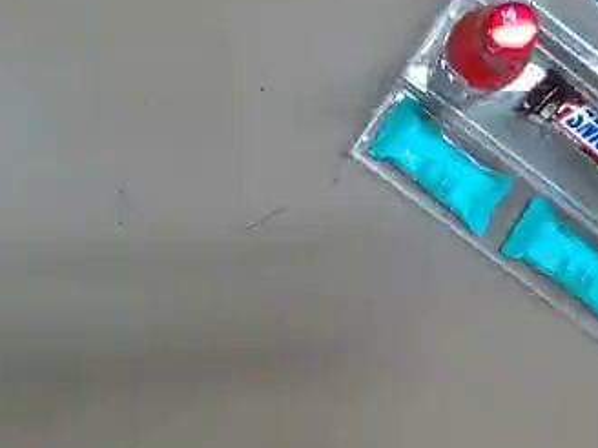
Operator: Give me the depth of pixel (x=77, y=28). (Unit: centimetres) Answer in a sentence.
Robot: I'd estimate 64.4 centimeters.
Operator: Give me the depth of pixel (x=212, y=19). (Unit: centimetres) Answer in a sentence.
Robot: I'd estimate 63.0 centimeters.
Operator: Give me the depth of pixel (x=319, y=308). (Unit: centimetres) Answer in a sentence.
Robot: I'd estimate 64.8 centimeters.
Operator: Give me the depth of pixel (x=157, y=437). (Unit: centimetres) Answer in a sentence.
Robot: I'd estimate 67.9 centimeters.
